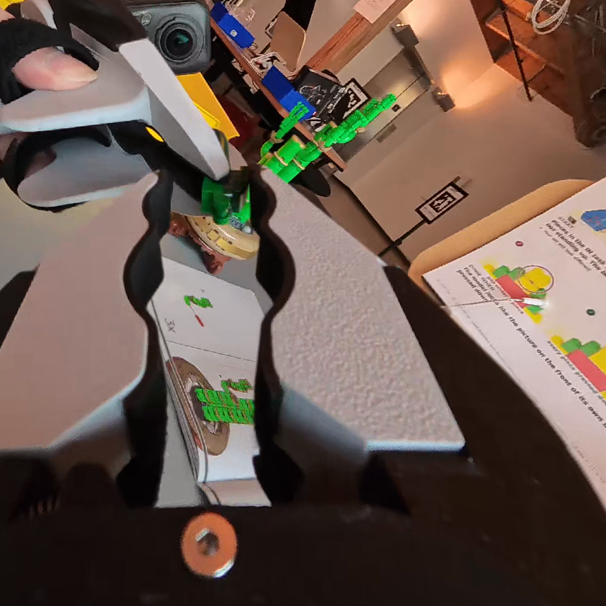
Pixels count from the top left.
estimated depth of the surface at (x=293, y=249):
10.1 cm
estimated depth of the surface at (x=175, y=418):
31.2 cm
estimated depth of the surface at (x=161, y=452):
28.4 cm
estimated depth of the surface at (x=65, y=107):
13.5 cm
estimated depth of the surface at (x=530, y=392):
48.0 cm
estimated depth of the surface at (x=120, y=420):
7.0 cm
